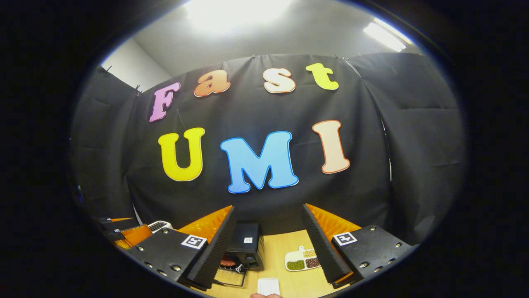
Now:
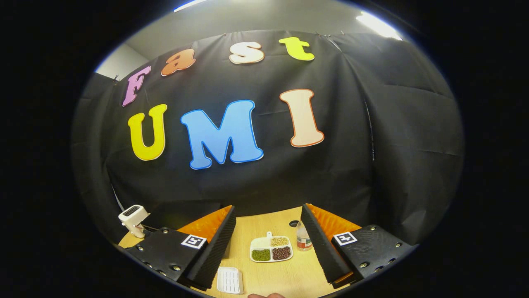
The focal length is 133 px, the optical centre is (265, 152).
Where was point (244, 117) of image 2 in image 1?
[283, 147]
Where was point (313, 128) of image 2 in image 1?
[341, 156]
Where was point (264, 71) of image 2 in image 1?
[297, 102]
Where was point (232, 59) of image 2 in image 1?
[267, 88]
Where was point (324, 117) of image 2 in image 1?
[349, 145]
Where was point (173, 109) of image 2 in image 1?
[211, 134]
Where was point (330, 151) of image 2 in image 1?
[354, 174]
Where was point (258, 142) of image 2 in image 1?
[294, 170]
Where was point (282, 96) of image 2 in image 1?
[314, 127]
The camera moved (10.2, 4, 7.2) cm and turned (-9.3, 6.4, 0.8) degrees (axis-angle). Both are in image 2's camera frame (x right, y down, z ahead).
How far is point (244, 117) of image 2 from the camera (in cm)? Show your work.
Same point in image 1: (283, 147)
Lens distortion: too large to triangulate
Depth ≈ 55.0 cm
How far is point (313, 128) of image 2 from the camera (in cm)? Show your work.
Same point in image 1: (341, 156)
Lens distortion: too large to triangulate
Depth ≈ 58.2 cm
